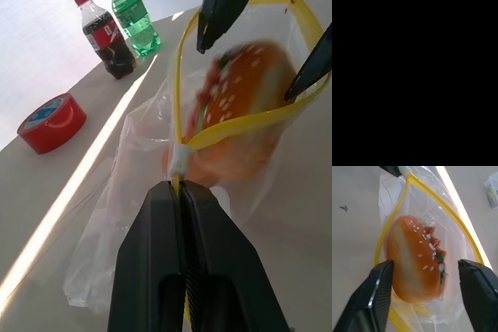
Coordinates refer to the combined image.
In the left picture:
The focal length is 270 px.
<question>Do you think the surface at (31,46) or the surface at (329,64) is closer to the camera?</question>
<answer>The surface at (329,64) is nearer.</answer>
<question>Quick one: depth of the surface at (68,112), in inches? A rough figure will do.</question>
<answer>It's 19 in away.</answer>
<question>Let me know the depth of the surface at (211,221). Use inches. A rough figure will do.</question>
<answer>I'd estimate 3 in.</answer>
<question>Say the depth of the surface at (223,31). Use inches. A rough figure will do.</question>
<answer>About 6 in.</answer>
